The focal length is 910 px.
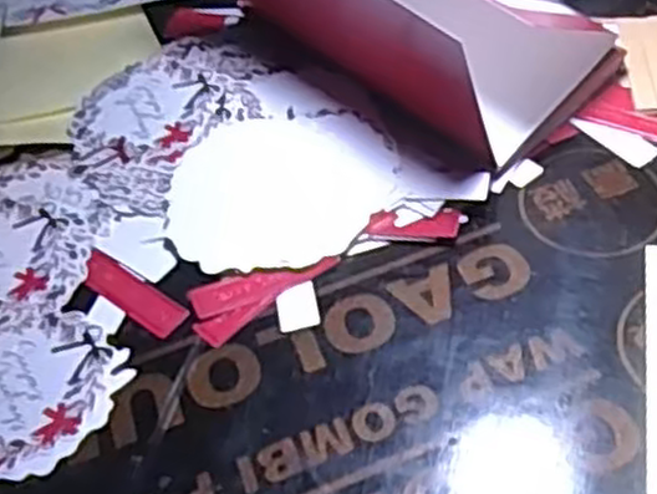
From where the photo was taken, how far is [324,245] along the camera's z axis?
0.38 m

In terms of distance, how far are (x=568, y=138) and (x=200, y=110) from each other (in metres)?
0.17

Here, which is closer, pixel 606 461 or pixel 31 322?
pixel 606 461

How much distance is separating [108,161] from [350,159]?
0.11 m

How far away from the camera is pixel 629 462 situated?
11.73 inches

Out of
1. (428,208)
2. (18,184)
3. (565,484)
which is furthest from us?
(18,184)

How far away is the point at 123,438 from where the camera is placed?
341mm

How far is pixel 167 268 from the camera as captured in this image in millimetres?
388

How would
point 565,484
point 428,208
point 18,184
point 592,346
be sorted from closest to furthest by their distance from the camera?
1. point 565,484
2. point 592,346
3. point 428,208
4. point 18,184

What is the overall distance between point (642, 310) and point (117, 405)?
0.20m

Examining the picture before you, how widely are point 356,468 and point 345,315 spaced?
0.07 meters

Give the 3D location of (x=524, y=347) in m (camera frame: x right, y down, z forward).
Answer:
(0.074, 0.038, 0.335)

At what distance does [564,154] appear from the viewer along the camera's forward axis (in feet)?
1.31

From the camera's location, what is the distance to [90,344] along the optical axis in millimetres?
371

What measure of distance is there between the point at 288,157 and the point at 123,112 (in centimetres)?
9.0

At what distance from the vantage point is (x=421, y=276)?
36.6cm

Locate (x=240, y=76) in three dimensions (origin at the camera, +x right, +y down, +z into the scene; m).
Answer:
(-0.042, -0.083, 0.450)

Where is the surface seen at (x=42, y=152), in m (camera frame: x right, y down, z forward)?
(-0.135, -0.046, 0.457)

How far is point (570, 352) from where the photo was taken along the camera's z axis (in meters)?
0.33

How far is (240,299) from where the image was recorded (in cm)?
37.2

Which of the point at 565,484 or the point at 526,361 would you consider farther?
the point at 526,361

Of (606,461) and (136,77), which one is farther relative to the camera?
(136,77)

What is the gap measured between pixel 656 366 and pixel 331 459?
122mm
